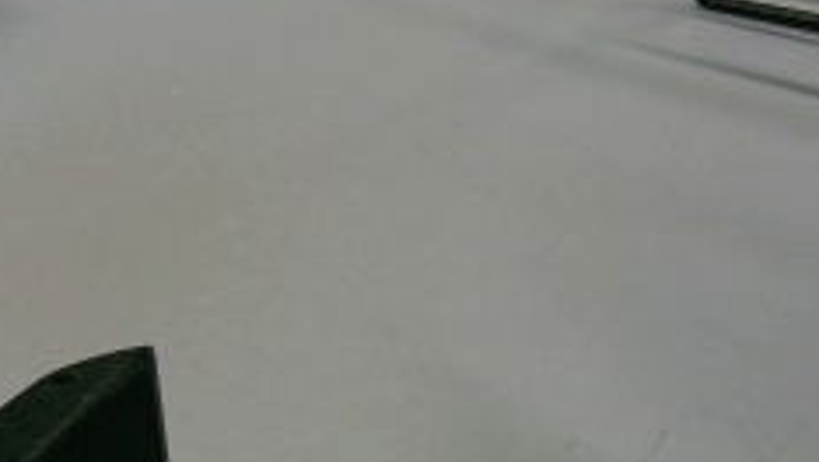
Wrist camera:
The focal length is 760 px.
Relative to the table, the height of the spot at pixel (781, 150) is 0.0cm.
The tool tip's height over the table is 4.2cm.
